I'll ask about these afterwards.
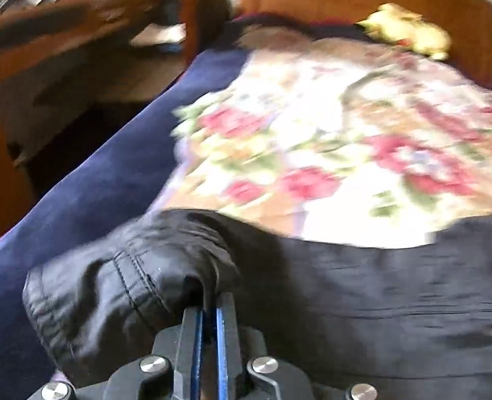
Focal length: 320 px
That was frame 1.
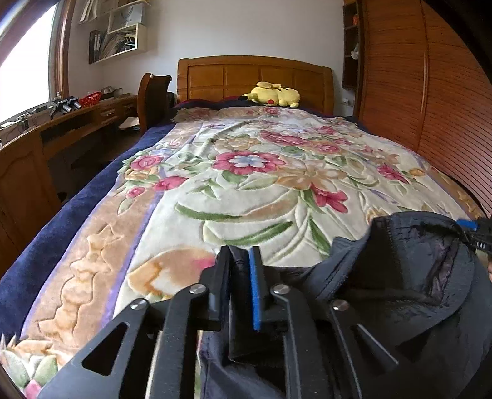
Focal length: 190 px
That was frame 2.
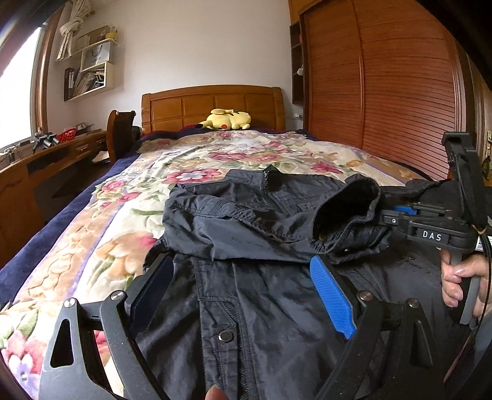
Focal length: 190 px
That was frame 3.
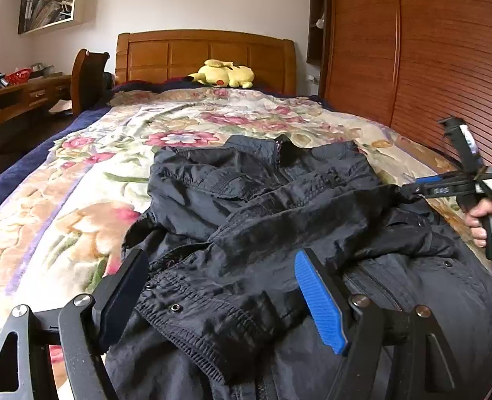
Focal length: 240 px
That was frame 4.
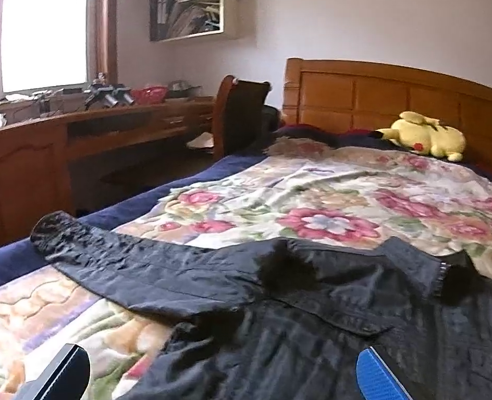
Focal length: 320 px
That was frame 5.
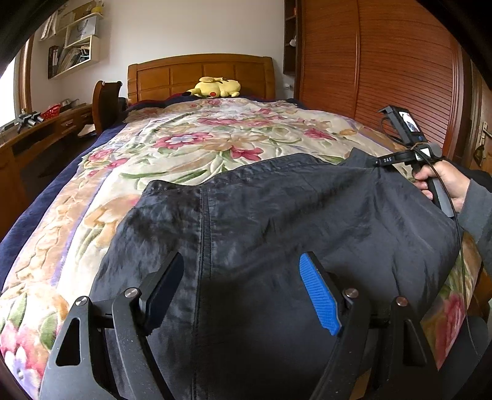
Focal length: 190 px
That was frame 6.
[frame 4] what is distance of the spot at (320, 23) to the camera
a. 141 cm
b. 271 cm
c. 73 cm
a
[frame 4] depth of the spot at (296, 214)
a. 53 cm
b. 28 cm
b
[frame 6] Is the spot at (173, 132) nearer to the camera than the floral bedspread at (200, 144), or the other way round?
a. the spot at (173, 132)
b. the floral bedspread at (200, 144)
b
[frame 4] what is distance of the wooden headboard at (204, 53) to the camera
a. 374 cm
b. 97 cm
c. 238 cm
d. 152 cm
d
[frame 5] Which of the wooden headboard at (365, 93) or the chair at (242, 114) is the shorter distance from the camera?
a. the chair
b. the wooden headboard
a
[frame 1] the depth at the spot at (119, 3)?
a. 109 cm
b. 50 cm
a
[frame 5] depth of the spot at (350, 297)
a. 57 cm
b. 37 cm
b
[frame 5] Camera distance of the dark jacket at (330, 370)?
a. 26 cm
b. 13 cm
a
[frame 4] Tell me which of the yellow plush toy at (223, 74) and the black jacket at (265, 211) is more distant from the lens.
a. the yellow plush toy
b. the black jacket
a
